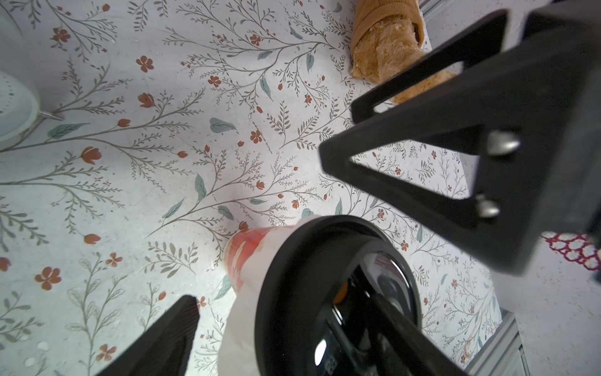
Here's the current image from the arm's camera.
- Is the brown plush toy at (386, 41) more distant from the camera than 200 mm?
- Yes
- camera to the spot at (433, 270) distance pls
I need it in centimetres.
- 37.3 cm
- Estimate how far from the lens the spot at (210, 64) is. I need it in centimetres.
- 24.9 cm
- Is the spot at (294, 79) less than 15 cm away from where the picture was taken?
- No
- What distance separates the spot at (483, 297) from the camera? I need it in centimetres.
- 42.9 cm
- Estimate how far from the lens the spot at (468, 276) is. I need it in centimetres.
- 41.5 cm
